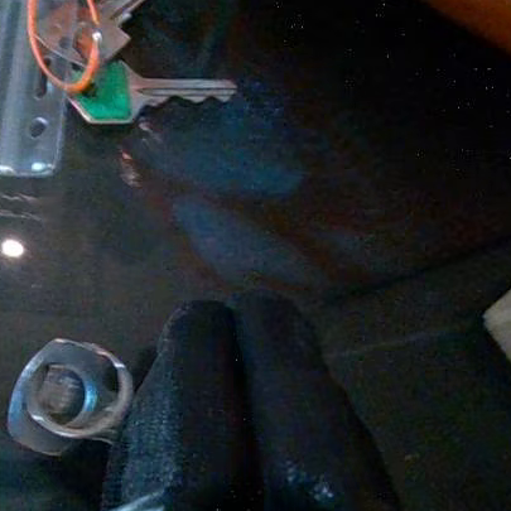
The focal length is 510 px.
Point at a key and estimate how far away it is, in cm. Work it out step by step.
Position in the image: (120, 93)
Endpoints: (85, 92), (234, 92)
Size in the image = 234 - 85 = 149 px
Real size ≈ 4.3 cm
Depth = focal length * real size / size in the image = 510 * 4.3 / 149 = 14.7 cm
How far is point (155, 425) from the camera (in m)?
0.063
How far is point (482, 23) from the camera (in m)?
0.149
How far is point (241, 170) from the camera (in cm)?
14.2
